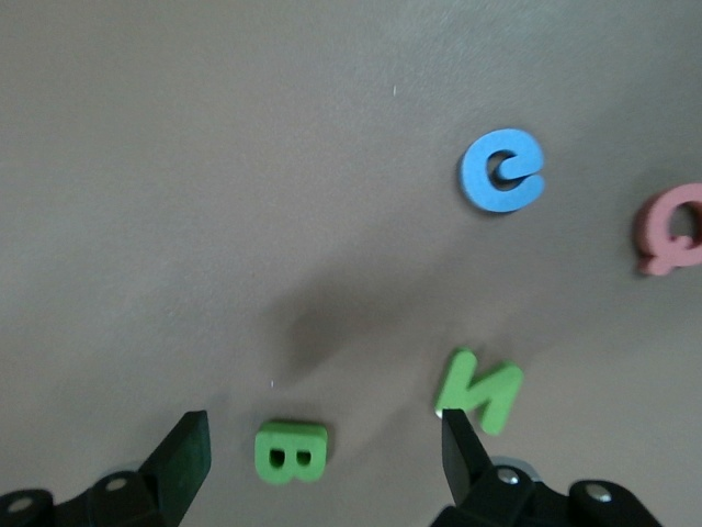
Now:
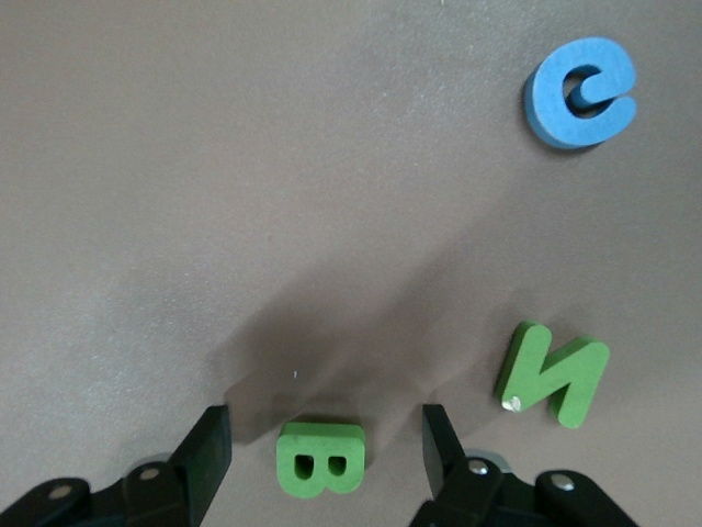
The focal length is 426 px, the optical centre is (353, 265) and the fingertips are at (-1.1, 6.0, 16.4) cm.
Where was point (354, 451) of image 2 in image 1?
[318, 447]
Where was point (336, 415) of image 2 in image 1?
[304, 417]
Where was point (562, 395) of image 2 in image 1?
[485, 409]
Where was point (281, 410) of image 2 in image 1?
[259, 411]
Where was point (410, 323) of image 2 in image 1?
[366, 346]
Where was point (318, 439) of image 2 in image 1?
[289, 437]
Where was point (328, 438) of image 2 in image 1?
[297, 436]
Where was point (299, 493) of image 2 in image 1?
[273, 480]
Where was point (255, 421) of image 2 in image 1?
[237, 420]
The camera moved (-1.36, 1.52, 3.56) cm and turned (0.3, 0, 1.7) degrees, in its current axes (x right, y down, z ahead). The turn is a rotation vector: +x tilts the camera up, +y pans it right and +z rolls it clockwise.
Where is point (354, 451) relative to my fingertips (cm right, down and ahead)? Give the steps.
Same point in image 1: (318, 447)
Lens distortion: small
Without the rotation = (318, 447) rotated by (-0.3, 0, -1.7) degrees = (323, 451)
Shift in x = 323 - 354 = -31 px
Pixels from centre = 323 - 353 = -30 px
Depth = (focal length * move right - pixels from centre * move ahead) / shift = (426 * (-1.36) - (-30) * 3.56) / (-31) = (-579.36 - (-106.8)) / (-31) = -472.56 / (-31) = 15.2 cm
Right of the camera = (x - centre x) * depth / focal length = (354 - 353) * 15.2 / 426 = 0.0 cm
Down from the camera = (y - centre y) * depth / focal length = (451 - 265) * 15.2 / 426 = 6.6 cm
Offset = (right, down, depth) - fingertips = (0.0, 6.6, 15.2) - (-1.1, 6.0, 16.4) = (1.1, 0.6, -1.2) cm
Between the fingers? yes
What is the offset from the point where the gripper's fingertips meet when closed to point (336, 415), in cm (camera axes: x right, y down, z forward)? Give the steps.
Same point in image 1: (304, 417)
Lens distortion: small
Without the rotation = (304, 417) rotated by (-0.3, 0, -1.7) degrees = (308, 421)
Shift in x = 308 - 336 = -28 px
Pixels from centre = 308 - 353 = -45 px
Depth = (focal length * move right - pixels from centre * move ahead) / shift = (426 * (-1.36) - (-45) * 3.56) / (-28) = (-579.36 - (-160.2)) / (-28) = -419.16 / (-28) = 15.0 cm
Right of the camera = (x - centre x) * depth / focal length = (336 - 353) * 15.0 / 426 = -0.6 cm
Down from the camera = (y - centre y) * depth / focal length = (415 - 265) * 15.0 / 426 = 5.3 cm
Offset = (right, down, depth) - fingertips = (-0.6, 5.3, 15.0) - (-1.1, 6.0, 16.4) = (0.5, -0.7, -1.4) cm
Between the fingers? yes
